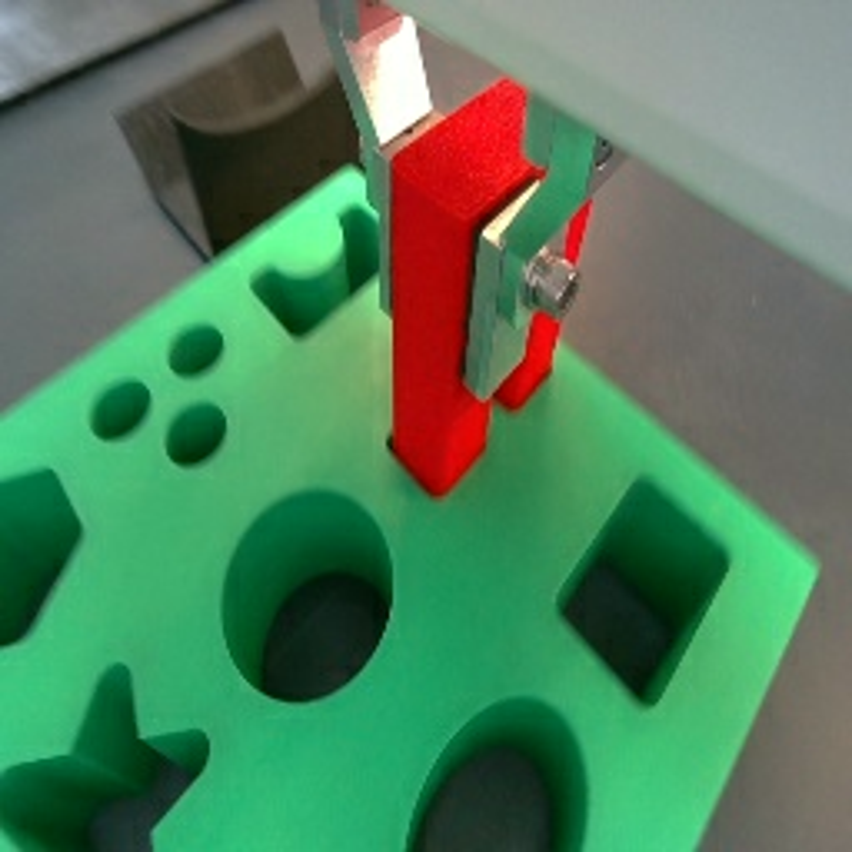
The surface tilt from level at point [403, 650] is 1 deg.
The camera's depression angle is 53 deg.
